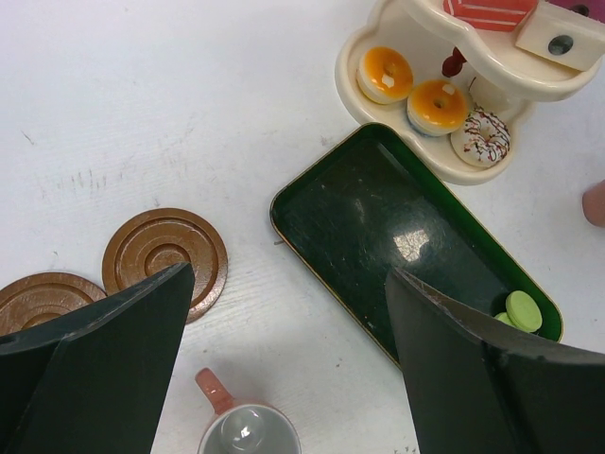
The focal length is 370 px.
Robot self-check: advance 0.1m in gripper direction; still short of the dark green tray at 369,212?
yep
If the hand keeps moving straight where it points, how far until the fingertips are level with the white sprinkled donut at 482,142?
0.268m
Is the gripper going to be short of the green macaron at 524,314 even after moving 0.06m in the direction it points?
yep
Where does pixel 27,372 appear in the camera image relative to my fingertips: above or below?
below
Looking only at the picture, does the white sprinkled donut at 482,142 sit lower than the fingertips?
nope
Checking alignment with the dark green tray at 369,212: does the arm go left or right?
right
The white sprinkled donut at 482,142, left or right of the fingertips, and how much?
right 0.209m
